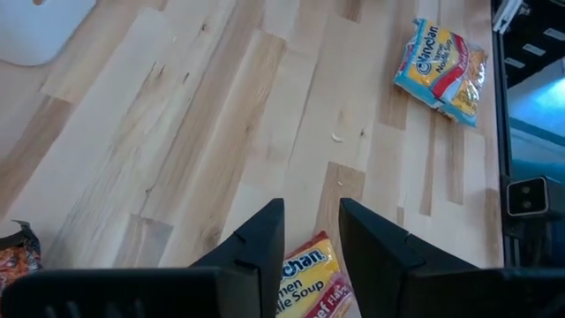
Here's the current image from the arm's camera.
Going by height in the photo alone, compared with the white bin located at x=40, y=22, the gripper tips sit lower.
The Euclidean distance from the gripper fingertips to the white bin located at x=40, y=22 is 314 mm.
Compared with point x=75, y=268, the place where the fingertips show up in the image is higher.
